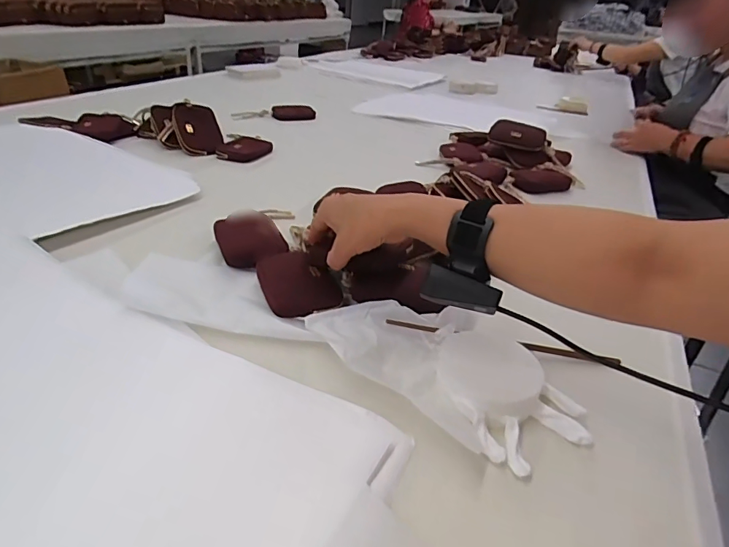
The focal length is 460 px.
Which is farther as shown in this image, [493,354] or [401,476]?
[493,354]

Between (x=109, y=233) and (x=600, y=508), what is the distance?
0.67 meters

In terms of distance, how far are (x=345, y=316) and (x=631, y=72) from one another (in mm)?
2488

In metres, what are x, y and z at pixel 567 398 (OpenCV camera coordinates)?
(0.185, 0.114, 0.420)

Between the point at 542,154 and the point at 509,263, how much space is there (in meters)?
0.67

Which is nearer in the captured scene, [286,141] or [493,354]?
[493,354]

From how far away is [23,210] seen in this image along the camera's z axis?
827mm

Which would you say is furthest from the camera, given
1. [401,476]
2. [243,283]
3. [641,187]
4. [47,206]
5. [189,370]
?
[641,187]

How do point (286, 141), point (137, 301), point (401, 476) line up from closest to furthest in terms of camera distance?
1. point (401, 476)
2. point (137, 301)
3. point (286, 141)

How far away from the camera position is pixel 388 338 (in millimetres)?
473

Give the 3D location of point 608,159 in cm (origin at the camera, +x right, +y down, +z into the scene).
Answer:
(60.9, -28.4, 115.0)

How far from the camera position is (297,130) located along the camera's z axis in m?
1.28

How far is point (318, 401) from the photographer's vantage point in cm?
39.9

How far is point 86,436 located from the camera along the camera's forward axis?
40.2 cm

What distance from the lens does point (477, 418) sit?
0.38 meters

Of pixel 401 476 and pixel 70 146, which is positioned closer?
pixel 401 476

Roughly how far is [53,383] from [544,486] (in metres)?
0.45

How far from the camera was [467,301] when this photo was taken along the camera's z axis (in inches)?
16.17

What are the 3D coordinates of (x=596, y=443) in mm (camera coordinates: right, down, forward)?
(196, 144, 390)

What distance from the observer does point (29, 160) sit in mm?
880

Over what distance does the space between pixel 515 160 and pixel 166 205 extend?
67.8 cm

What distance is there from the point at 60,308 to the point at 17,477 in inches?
6.99

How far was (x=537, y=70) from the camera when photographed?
2386mm
